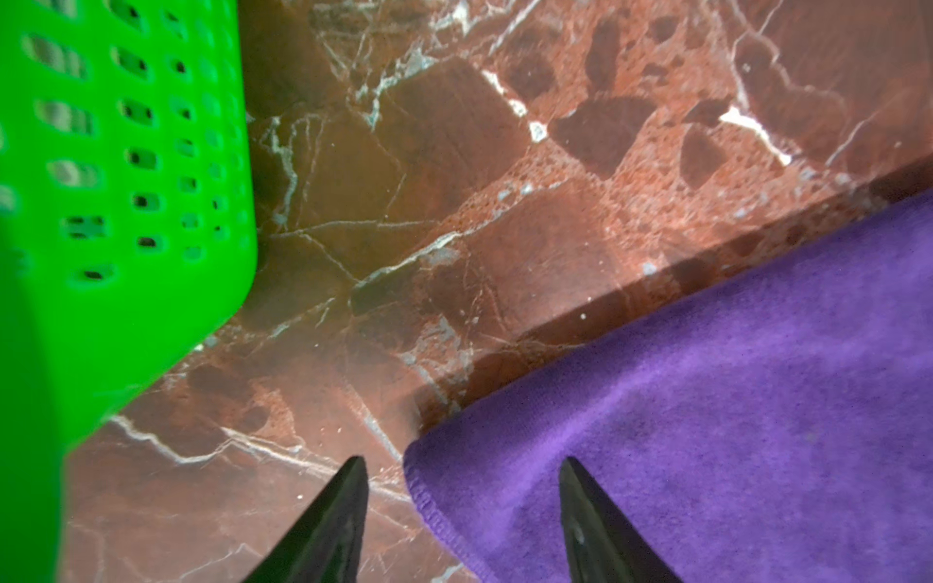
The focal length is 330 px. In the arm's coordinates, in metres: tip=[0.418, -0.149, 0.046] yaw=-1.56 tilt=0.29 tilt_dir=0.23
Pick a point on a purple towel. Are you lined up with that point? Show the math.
Purple towel: pixel (743, 414)
Spot straight below the gripper: (466, 428)
Offset right in the image ≈ 0.100 m
Offset up in the image ≈ 0.005 m
Image right, in the arm's axes = (cos(yaw), sin(yaw)) = (cos(-1.56), sin(-1.56)) = (0.011, -1.000)
Image up, in the arm's axes = (-sin(yaw), cos(yaw)) = (1.000, 0.011)
Move = offset right * image right + offset up * image up = 0.100 * (0.011, -1.000) + 0.005 * (1.000, 0.011) = (0.006, -0.100) m
Goal = tip + move = (0.418, -0.149) + (0.006, -0.100) = (0.424, -0.249) m
Length of the move = sqrt(0.006^2 + (-0.100)^2) = 0.100 m
Lined up (within 0.02 m)? 0.100 >= 0.02, so no
